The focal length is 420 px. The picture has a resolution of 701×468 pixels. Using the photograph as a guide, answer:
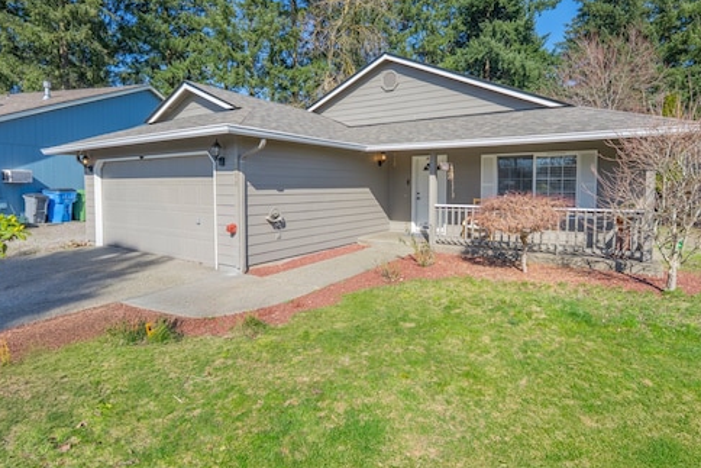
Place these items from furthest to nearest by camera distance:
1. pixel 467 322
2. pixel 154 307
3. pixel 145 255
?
pixel 145 255 > pixel 154 307 > pixel 467 322

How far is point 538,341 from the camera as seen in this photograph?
175 inches

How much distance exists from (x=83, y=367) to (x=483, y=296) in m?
4.80

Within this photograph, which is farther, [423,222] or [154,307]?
[423,222]

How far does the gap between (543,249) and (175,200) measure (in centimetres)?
775

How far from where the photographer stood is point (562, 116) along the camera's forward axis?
9.14 metres

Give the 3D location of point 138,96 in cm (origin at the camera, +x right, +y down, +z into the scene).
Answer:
(-942, -620, 1933)

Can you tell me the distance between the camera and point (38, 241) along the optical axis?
39.6ft

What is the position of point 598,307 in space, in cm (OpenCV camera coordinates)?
(331, 98, 543)

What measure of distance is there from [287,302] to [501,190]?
20.5 feet

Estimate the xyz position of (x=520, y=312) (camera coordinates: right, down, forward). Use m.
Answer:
(2.20, 1.00, 5.32)

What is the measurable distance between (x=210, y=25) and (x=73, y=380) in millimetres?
23752

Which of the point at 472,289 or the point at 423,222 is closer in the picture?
the point at 472,289

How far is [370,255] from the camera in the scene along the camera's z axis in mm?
9428

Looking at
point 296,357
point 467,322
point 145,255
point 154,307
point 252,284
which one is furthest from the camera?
point 145,255

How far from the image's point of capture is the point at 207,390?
12.1 feet

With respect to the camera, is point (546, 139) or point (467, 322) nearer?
point (467, 322)

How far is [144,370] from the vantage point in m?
4.09

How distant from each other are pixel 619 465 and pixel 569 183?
7.66 m

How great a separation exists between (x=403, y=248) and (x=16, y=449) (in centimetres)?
794

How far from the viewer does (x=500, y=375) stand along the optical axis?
3.75 metres

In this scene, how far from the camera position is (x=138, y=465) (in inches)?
110

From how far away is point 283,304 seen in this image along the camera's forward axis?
612 cm
